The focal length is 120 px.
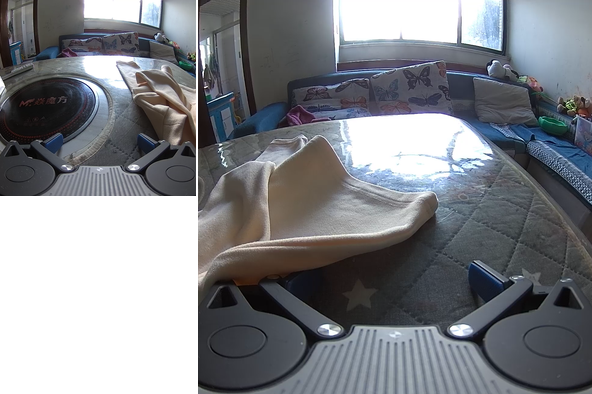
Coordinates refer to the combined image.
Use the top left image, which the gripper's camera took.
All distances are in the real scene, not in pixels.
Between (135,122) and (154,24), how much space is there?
3345 millimetres

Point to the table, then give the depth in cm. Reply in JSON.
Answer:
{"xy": [124, 146], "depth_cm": 14.3}

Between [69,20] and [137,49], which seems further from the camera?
[137,49]

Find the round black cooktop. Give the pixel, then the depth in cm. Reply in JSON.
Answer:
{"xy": [45, 106], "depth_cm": 21.6}

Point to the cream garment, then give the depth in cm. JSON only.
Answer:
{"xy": [169, 103], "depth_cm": 16.9}

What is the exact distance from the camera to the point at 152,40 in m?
1.87

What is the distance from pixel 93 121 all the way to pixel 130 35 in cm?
190.1

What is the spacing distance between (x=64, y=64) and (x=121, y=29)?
2.46m

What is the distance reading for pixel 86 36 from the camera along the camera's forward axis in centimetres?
164.2

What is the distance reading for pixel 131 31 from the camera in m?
2.35

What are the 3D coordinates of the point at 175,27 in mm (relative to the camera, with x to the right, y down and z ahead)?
(1826, -1760, 1928)

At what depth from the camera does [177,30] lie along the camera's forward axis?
190.3 cm

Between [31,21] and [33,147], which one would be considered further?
[31,21]

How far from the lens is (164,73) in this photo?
0.24 metres

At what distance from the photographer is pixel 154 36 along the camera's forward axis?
6.731 feet

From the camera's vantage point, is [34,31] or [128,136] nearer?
[128,136]

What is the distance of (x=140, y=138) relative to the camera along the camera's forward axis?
128mm

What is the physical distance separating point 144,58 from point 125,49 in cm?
132.0

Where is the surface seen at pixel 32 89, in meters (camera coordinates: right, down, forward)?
(-0.172, -0.024, 0.268)

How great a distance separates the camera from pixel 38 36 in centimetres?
155.3
